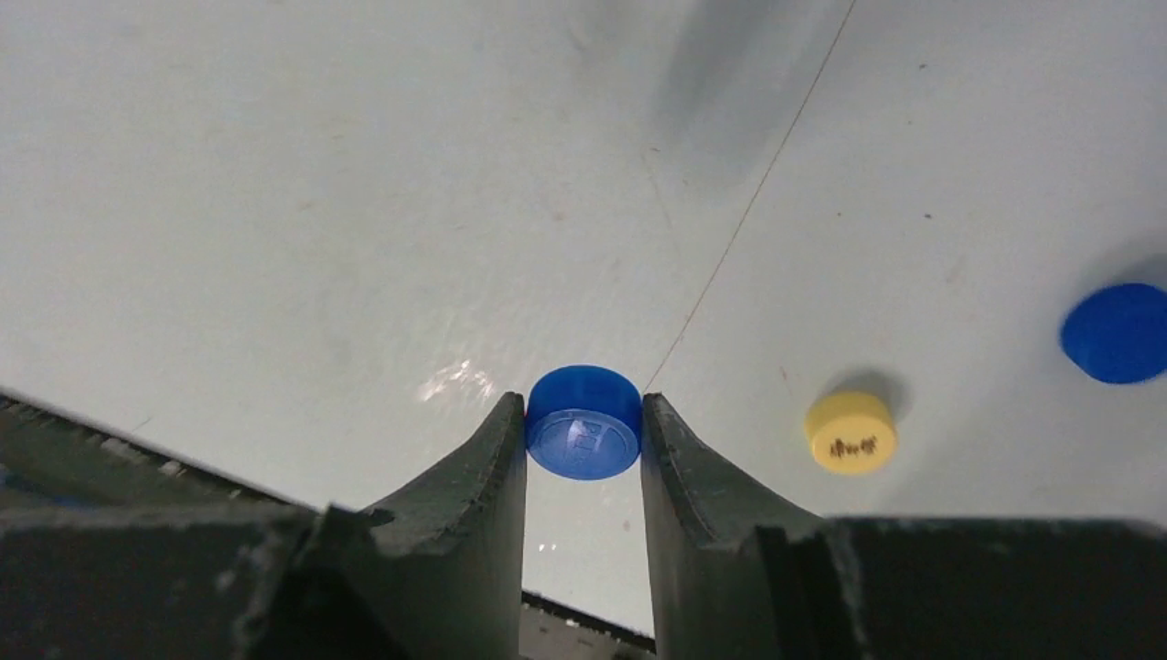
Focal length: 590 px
> need width of the yellow cap at pixel (848, 426)
Answer in centimeters.
About 2.8 cm
> At what distance from the camera does the yellow cap at pixel (848, 426) appear (centimeters)?
About 20.5 cm
